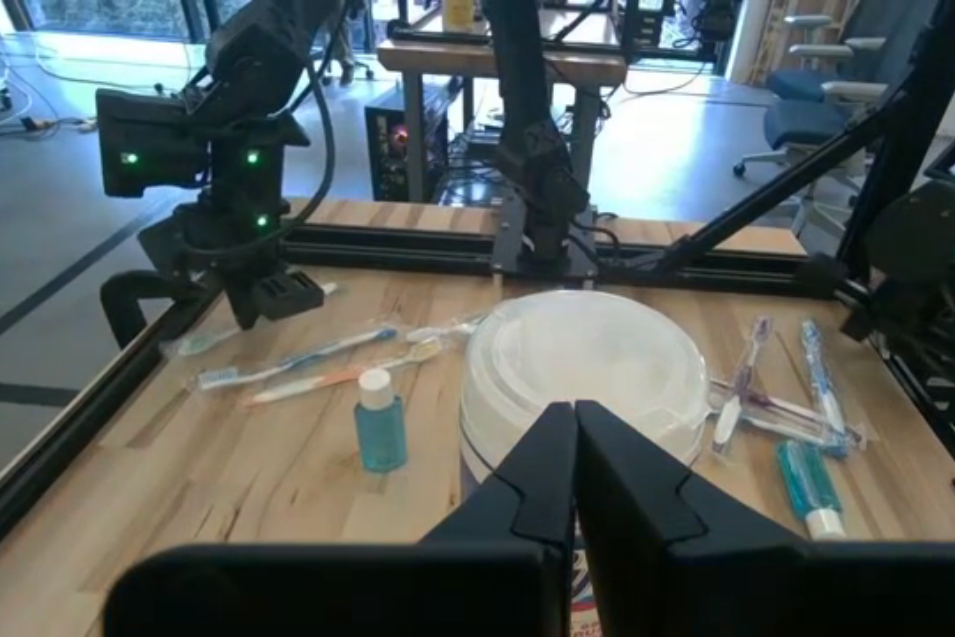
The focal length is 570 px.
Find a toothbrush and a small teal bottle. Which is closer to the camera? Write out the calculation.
Toothbrush: at (225, 377), depth ≈ 52.4 cm
Small teal bottle: at (377, 413), depth ≈ 40.6 cm
Depths: 40.6 < 52.4
Closer: small teal bottle
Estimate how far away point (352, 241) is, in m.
0.72
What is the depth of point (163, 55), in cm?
415.2
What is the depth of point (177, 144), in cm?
43.5
